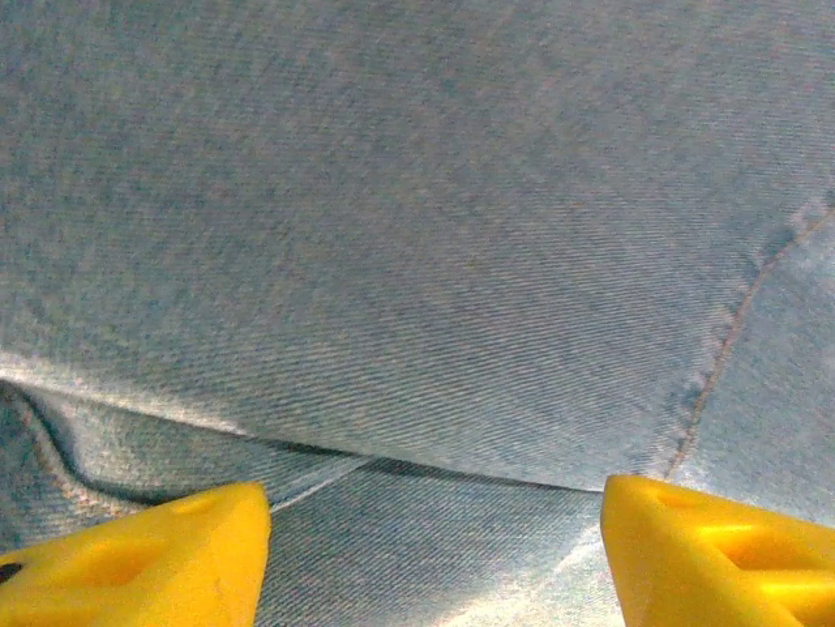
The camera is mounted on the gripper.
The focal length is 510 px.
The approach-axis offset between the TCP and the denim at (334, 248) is 1.3 in.
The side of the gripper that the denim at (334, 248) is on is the left.
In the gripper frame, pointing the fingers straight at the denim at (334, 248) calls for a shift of 0.8 in left and 1.5 in up.
